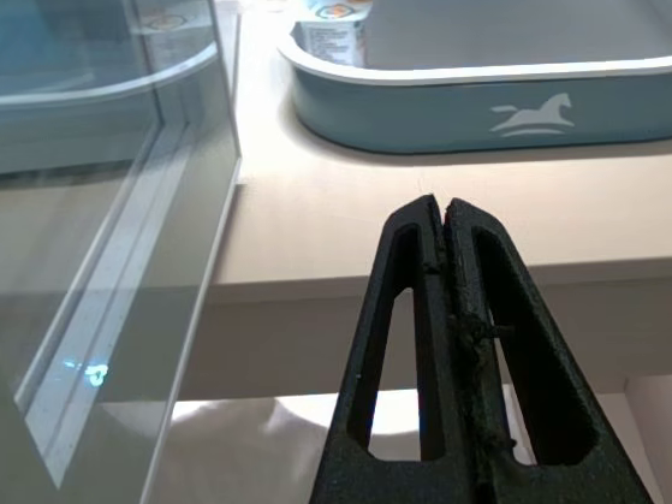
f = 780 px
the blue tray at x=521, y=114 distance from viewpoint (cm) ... 51.6
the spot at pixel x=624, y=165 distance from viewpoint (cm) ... 50.2
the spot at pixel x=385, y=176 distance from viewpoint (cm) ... 51.6
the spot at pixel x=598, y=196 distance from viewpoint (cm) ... 47.6
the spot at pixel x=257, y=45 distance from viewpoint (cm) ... 69.9
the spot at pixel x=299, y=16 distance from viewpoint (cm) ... 58.7
